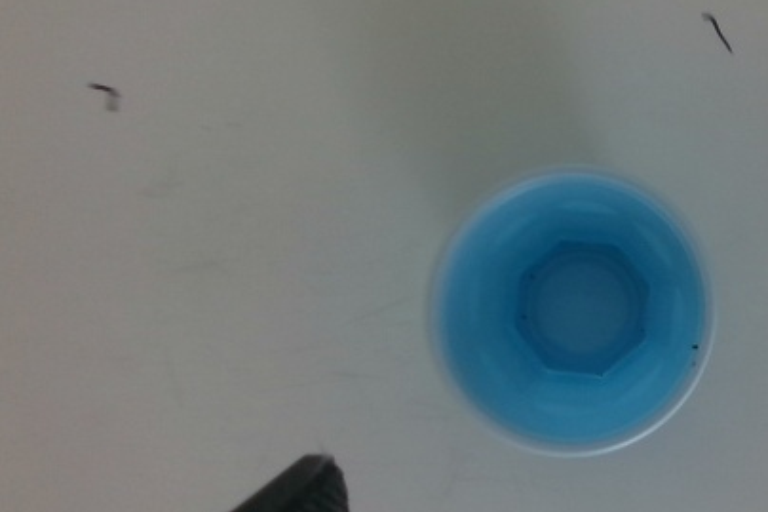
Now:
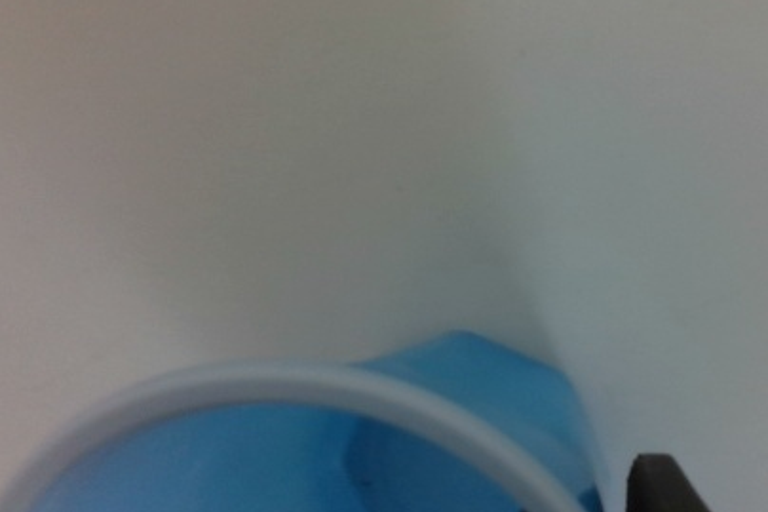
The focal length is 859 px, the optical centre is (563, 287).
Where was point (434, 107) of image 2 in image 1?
[590, 130]
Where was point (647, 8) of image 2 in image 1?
[713, 85]
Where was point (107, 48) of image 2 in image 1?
[410, 85]
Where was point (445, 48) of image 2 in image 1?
[600, 98]
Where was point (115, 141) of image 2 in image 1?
[408, 136]
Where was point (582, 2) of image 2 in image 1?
[677, 79]
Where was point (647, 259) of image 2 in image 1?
[704, 223]
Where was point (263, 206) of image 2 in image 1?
[487, 178]
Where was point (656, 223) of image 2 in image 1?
[711, 202]
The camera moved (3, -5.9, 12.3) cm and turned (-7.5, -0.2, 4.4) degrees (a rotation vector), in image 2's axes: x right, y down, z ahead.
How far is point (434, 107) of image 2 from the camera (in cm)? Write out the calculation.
In image 1: (590, 130)
Lens distortion: small
Corrected for the turn = (590, 130) rotated by (7.5, 0.2, -4.4) degrees = (577, 9)
Disparity in x = 577 - 434 = 143 px
Pixels from centre = 577 - 563 = 14 px
Depth = (focal length · move right - pixels from centre · move ahead) / disparity = (859 · 3 - 14 · 12.3) / 143 = (2577 - 172.2) / 143 = 2404.8 / 143 = 16.8 cm
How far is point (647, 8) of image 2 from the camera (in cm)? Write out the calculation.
In image 1: (713, 85)
Lens distortion: small
Corrected for the turn = (713, 85) rotated by (7.5, 0.2, -4.4) degrees = (701, -50)
Disparity in y = -50 - 8 = -58 px
Pixels from centre = -50 - 287 = -337 px
Depth = (focal length · move down - pixels from centre · move ahead) / disparity = (859 · (-5.9) - (-337) · 12.3) / (-58) = (-5068.1 - (-4145.1)) / (-58) = -923 / (-58) = 15.9 cm
